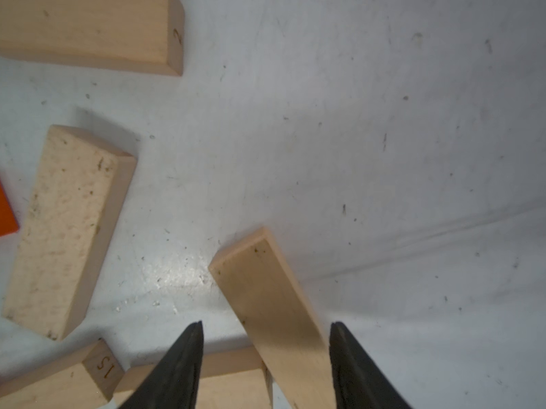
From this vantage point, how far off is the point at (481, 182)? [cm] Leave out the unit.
10.4
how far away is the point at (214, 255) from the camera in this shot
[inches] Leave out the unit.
4.3
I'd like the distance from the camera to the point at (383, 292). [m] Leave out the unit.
0.114
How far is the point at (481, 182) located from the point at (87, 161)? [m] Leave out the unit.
0.166
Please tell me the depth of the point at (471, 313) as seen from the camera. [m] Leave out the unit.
0.115
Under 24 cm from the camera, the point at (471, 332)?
yes
